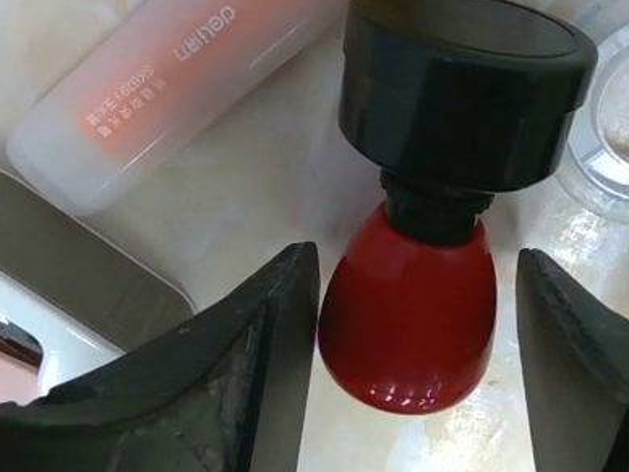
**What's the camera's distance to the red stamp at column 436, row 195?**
Roughly 4.7 inches.

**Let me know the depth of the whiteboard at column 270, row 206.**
Whiteboard not visible.

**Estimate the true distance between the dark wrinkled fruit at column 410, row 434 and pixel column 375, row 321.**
Not found.

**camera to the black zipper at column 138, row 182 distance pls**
No black zipper visible.

